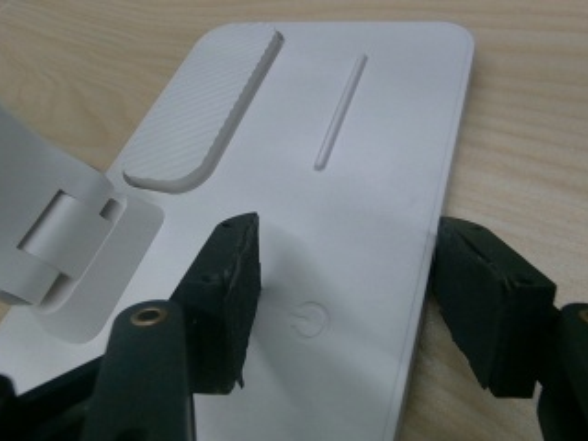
Report the depth value at the lamp hinge. [cm] Digits only.
10.8

What is the depth value of pixel [265, 180]? [cm] Digits only.
13.1

Can the camera see the counter right now?
yes

Point to the power symbol, then give the depth in cm.
[304, 320], 10.3 cm

Need the closer of pixel [283, 384] and pixel [195, 182] to the camera.
pixel [283, 384]

